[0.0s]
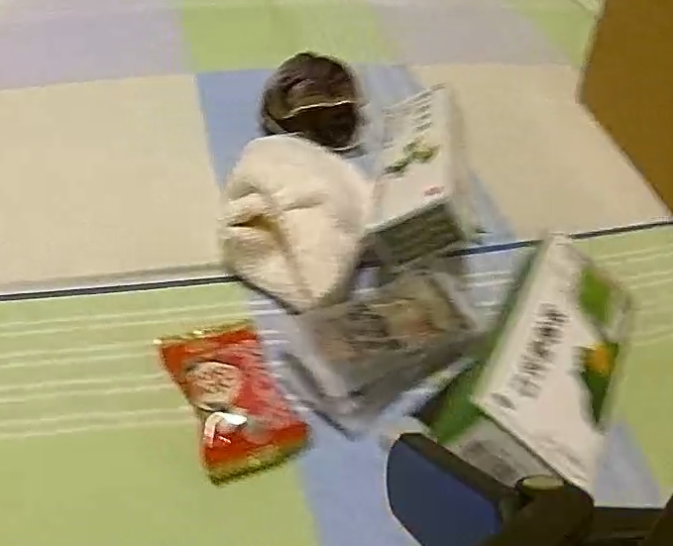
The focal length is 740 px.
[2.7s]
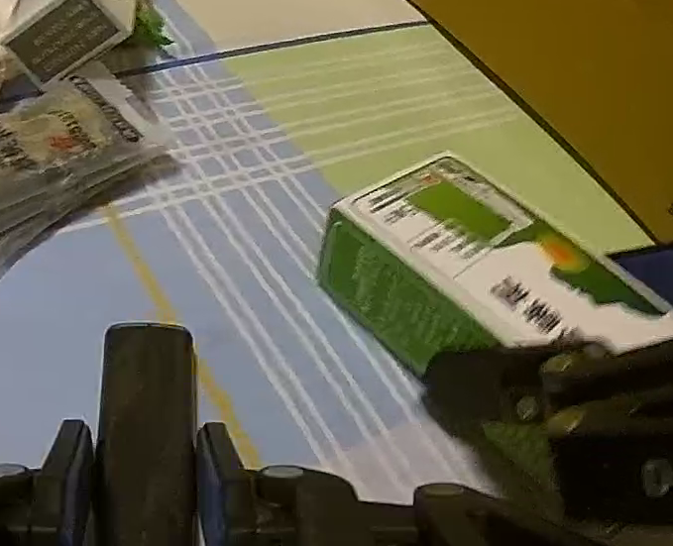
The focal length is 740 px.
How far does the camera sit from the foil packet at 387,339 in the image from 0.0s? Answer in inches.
11.3 inches
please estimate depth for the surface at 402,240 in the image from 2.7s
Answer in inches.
7.7 inches
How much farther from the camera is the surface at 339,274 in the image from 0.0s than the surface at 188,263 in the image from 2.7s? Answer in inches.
3.3 inches
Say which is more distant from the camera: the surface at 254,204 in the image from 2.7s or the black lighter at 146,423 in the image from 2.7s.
the surface at 254,204 in the image from 2.7s
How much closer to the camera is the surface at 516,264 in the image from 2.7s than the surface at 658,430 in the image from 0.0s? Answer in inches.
4.1 inches
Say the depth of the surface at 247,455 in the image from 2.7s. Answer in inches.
7.0 inches
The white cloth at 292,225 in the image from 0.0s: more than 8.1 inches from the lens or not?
yes
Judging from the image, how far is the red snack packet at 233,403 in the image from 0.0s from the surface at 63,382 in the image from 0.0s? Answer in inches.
2.7 inches
